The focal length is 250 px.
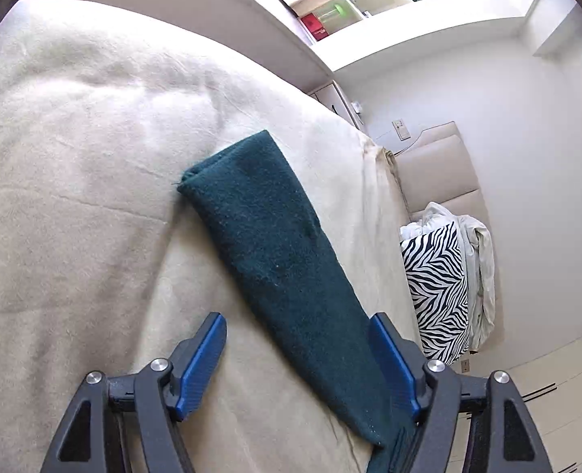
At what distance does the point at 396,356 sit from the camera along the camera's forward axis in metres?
0.078

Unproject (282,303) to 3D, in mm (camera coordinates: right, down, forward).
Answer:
(-5, 40, 146)

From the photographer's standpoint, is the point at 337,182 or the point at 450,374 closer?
the point at 450,374

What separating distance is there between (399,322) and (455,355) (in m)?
0.619

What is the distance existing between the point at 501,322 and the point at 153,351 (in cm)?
245.6

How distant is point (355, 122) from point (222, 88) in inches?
62.11

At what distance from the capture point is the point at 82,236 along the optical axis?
0.067 metres

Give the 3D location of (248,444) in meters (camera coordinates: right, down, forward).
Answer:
(-0.023, 0.107, 0.093)

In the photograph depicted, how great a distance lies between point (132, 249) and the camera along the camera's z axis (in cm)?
8.5

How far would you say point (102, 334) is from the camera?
0.063 meters

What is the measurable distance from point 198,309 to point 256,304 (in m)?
0.037

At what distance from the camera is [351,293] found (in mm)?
223

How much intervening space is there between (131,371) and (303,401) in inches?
4.45

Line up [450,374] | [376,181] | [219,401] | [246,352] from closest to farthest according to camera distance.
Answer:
[450,374]
[219,401]
[246,352]
[376,181]

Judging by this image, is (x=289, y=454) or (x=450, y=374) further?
(x=289, y=454)

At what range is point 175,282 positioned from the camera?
0.098 m

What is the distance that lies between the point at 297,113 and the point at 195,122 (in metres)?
0.189

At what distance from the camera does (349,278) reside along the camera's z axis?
25.9 cm

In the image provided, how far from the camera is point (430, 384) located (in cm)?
6.3

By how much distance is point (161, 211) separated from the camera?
10.1 cm

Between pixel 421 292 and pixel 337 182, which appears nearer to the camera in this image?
pixel 337 182

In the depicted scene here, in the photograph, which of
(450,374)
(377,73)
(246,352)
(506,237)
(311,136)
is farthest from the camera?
(377,73)

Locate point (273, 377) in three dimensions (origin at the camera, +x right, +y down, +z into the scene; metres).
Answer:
(-0.010, 0.080, 0.125)
